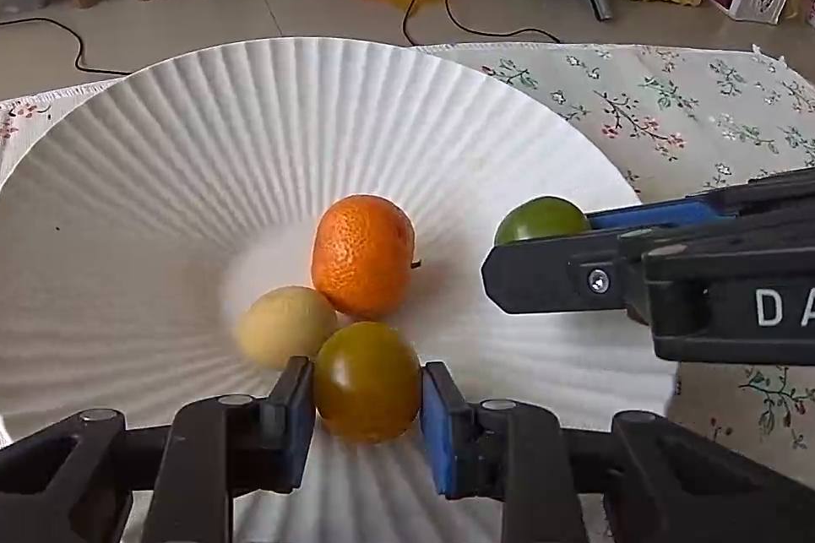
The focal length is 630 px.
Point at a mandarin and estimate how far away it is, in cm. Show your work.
Position in the image: (363, 241)
Opposite edges: (313, 246), (411, 265)
Apparent span = sqrt((411 - 313)^2 + (265 - 246)^2) = 100 px
Real span ≈ 2.9 cm
Distance from the camera = focal length * real span / apparent span = 630 * 2.9 / 100 = 18.3 cm
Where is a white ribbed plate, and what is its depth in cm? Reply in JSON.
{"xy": [175, 198], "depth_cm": 20.5}
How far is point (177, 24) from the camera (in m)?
0.953
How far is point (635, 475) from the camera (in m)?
0.080
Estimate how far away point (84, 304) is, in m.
0.164
